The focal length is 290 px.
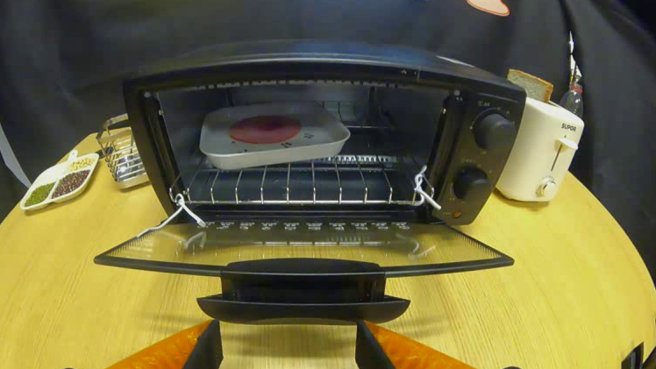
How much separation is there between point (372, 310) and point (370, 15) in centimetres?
69.5

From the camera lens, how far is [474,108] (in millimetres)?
210

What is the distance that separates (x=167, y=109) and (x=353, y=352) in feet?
0.91

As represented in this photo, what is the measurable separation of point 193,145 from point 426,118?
24.3 centimetres

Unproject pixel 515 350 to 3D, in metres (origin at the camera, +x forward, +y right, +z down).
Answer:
(0.177, 0.180, 0.162)

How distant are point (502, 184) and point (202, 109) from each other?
0.42 m

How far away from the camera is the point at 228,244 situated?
0.851 feet

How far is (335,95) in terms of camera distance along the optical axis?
1.531 ft

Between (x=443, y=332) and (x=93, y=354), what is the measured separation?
310mm

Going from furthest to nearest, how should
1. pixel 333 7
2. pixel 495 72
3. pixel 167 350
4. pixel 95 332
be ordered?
pixel 495 72 → pixel 333 7 → pixel 95 332 → pixel 167 350

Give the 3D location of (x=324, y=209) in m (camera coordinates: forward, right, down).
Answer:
(0.294, -0.003, 0.029)

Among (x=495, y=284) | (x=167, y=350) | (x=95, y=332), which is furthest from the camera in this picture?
(x=495, y=284)

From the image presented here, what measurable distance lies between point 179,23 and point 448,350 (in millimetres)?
780

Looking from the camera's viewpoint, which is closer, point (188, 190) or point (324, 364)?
point (324, 364)

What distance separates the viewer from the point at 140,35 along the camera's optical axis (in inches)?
18.65

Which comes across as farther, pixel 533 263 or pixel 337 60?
pixel 533 263

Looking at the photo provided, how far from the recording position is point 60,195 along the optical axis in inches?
12.15

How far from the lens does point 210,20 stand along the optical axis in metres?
0.51

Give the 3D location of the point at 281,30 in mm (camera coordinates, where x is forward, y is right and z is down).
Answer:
(557, -91, -404)

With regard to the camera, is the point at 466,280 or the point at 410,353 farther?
the point at 466,280

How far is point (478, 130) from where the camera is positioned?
21.9 centimetres

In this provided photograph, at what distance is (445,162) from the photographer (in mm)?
249

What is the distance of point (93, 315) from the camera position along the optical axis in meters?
0.17
